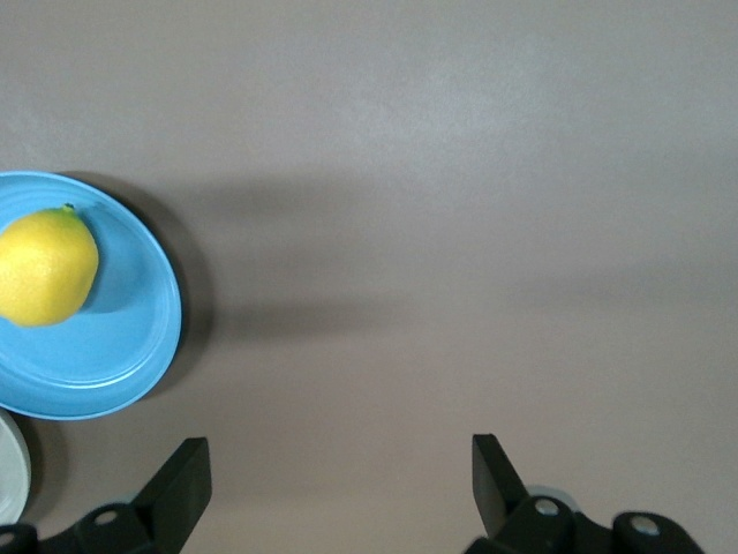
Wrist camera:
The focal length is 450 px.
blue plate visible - true
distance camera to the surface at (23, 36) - 313 millimeters
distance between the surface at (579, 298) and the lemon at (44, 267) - 404 millimeters
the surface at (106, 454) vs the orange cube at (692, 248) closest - not in the image
